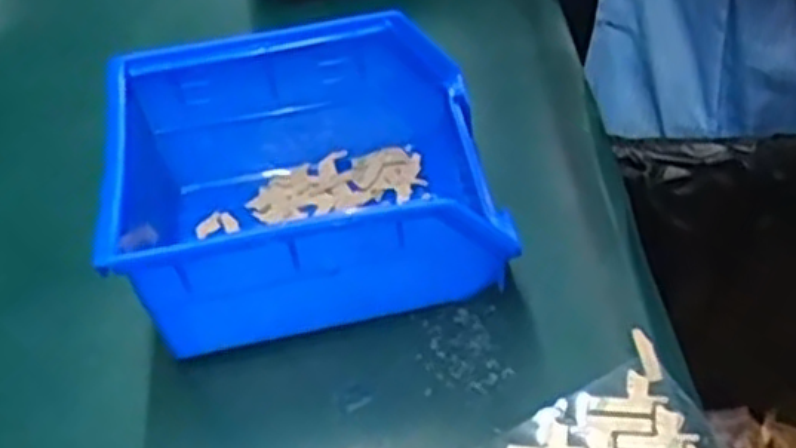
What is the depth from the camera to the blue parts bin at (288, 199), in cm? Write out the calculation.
Opposite edges: (93, 240), (480, 156)
True size across the line of sight ~ 15.1 cm
Size in pixels = sqrt((480 - 93)**2 + (240 - 156)**2) = 396 px
Focal length ~ 960 px
Distance from the camera = focal length * true size / size in pixels = 960 * 15.1 / 396 = 36.6 cm
